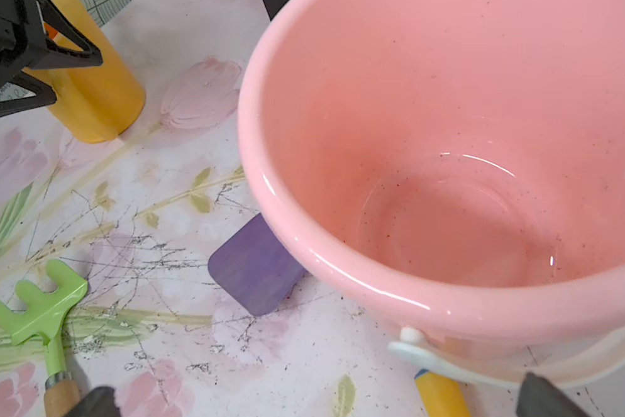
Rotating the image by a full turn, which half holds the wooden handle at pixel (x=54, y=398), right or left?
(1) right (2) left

2

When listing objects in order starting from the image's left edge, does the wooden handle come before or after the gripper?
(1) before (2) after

1

